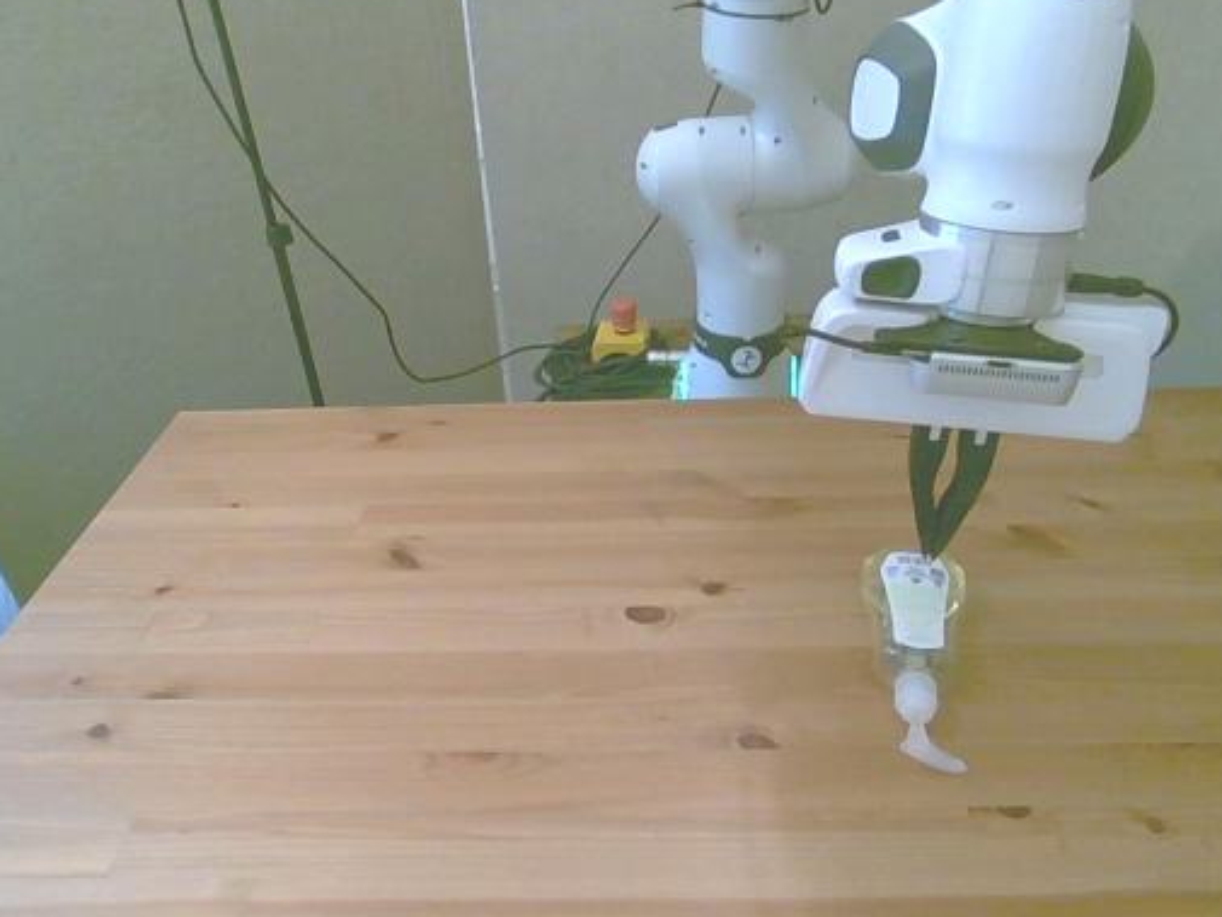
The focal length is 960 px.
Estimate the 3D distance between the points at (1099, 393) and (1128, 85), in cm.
18.0
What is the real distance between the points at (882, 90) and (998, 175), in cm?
9.6
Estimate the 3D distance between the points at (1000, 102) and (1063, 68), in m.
0.030
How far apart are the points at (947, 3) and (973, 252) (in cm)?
14.0
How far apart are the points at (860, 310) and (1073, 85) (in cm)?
15.0
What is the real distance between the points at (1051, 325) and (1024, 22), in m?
0.163
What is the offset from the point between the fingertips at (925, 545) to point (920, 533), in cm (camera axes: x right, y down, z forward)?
-0.8, -0.9, -1.5
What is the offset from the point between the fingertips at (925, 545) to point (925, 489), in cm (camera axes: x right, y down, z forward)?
-1.0, -3.7, -2.9
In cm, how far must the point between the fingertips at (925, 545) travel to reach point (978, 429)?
9.2
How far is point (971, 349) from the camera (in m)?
0.557
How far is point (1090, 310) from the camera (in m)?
0.542
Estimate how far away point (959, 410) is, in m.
0.572
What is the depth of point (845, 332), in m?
0.561
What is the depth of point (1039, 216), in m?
0.494
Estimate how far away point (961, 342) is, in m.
0.556
